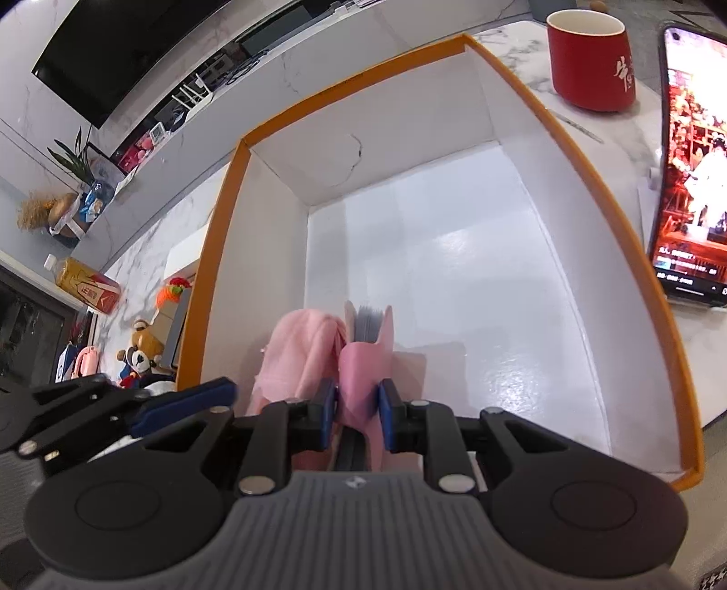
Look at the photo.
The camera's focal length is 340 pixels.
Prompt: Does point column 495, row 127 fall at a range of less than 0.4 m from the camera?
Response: yes

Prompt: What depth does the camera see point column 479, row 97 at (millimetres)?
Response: 228 mm

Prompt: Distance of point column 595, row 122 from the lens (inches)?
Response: 8.9 in

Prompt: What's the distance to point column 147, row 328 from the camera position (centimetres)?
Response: 33.8 cm

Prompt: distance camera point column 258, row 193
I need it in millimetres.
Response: 273 mm

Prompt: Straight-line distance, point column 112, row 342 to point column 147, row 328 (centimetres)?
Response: 28.1 cm

